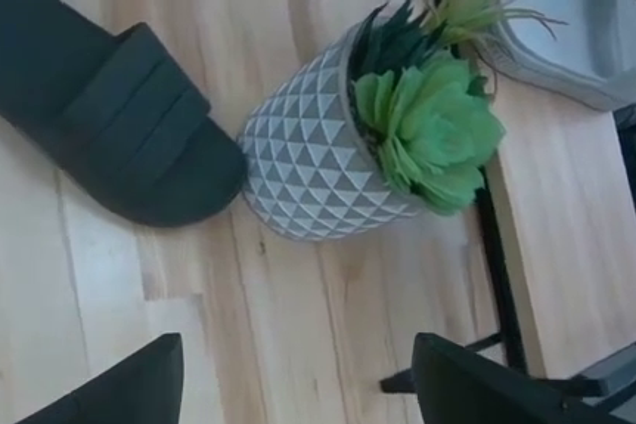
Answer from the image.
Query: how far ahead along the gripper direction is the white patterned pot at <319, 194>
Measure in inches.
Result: 8.7
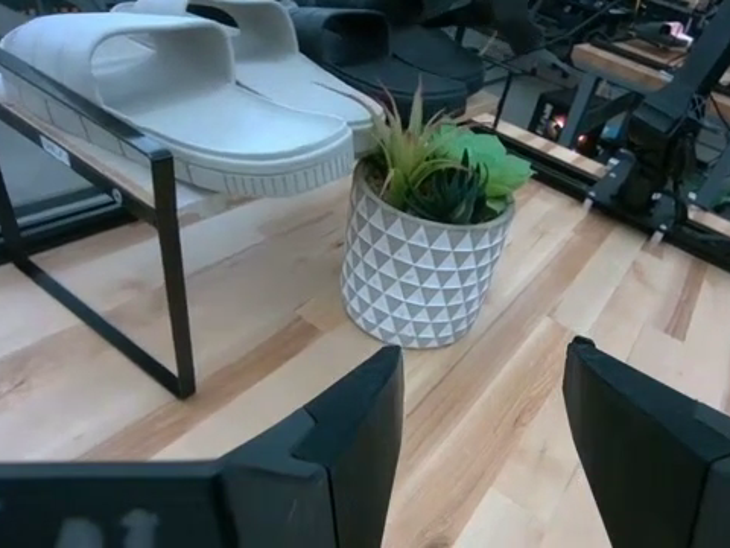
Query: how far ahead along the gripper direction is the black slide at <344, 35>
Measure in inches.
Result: 14.9
